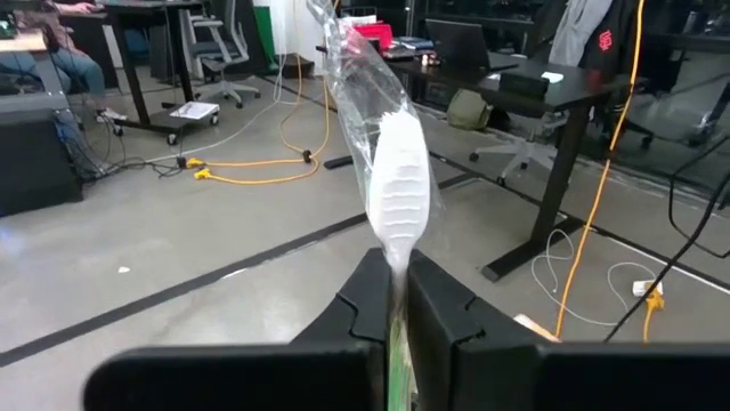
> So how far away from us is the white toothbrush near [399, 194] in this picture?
Looks like 9.3 cm.
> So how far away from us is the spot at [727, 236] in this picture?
Looks like 192.2 cm.
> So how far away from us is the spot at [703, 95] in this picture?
Looks like 273.0 cm.
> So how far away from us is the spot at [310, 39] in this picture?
Looks like 461.7 cm.
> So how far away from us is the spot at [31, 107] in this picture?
Looks like 196.6 cm.
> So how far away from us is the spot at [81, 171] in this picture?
Looks like 221.6 cm.
